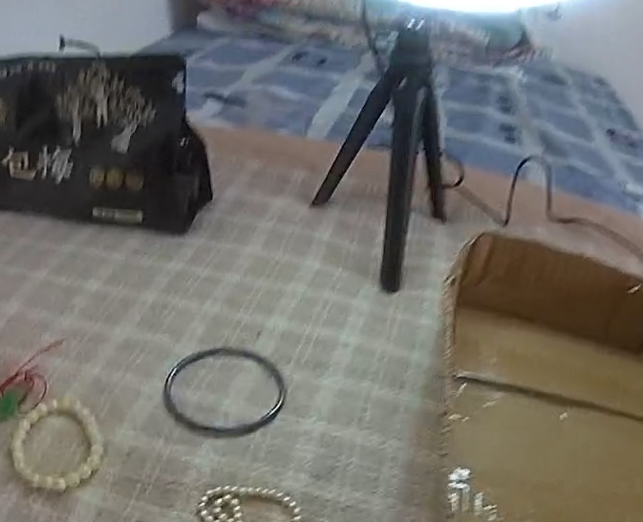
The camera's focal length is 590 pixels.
how far is it the surface at <513, 51> to the surface at <23, 41>
In millimetres, please. A rough figure will do.
900 mm

Which lies at a shorter distance from the camera: the surface at <23, 41> or the surface at <513, 51>?
the surface at <23, 41>

How far does the surface at <130, 12> sit from the surface at <518, 434>? In millimetres, please. A rough figure will do.
1072 mm

